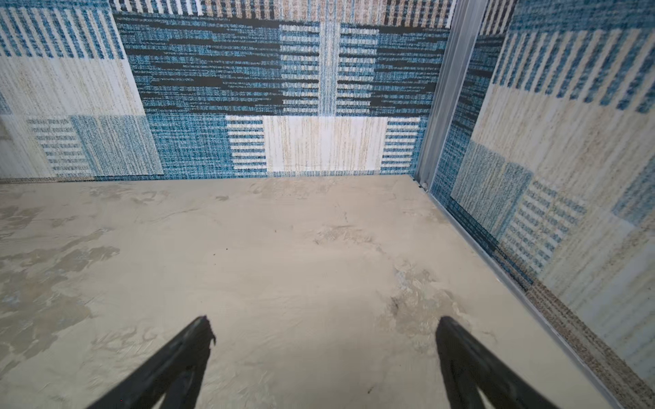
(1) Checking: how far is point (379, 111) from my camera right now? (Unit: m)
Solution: 0.475 meters.
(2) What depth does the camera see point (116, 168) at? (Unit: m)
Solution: 0.468 meters.
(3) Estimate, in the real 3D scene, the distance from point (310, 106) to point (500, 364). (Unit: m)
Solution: 0.453 meters.
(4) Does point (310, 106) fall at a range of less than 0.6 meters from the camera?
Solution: Yes.
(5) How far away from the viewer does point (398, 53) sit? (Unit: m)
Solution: 0.427 meters.
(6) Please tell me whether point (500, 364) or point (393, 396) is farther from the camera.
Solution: Point (393, 396).
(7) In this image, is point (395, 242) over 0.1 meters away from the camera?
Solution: Yes.
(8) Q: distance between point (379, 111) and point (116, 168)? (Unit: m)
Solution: 0.548 meters.
